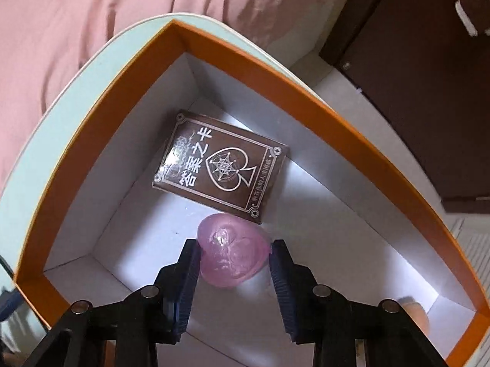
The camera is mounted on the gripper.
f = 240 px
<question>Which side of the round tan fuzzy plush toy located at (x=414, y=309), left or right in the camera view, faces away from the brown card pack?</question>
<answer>Right</answer>
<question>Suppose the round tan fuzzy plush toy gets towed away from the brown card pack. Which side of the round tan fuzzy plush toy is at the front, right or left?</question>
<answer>Right</answer>
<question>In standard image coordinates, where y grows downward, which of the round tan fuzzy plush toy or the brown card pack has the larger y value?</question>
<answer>The round tan fuzzy plush toy</answer>
